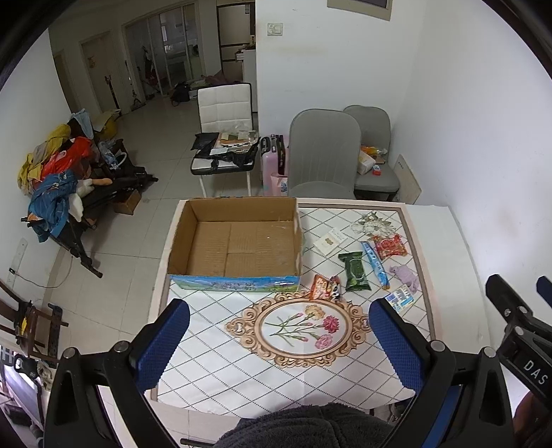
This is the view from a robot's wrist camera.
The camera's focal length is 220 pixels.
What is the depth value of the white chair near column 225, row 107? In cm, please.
136 centimeters
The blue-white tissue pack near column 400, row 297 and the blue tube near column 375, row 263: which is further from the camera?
The blue tube
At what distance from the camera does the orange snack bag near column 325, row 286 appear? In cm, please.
52 centimeters
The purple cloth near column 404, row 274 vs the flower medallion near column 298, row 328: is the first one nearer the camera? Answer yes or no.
No
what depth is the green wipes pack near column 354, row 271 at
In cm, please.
55 centimeters
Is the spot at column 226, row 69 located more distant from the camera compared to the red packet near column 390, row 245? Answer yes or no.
Yes
